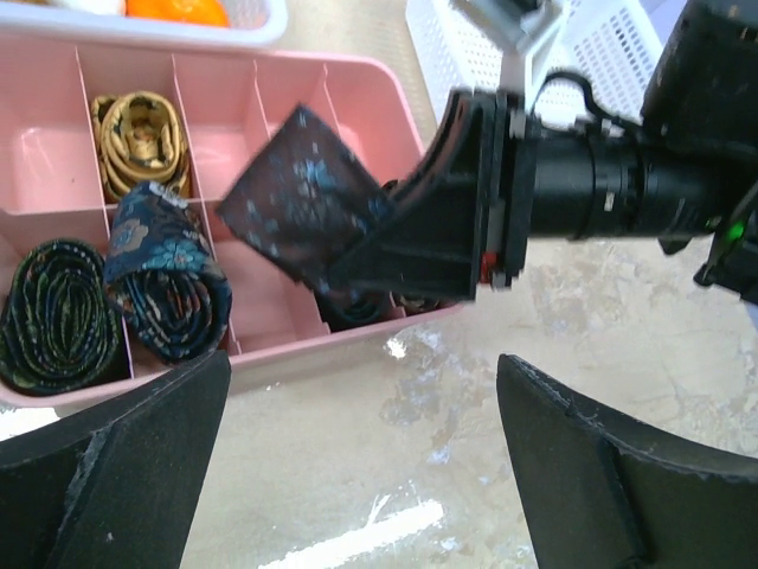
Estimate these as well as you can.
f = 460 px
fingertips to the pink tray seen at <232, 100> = 12.6 in
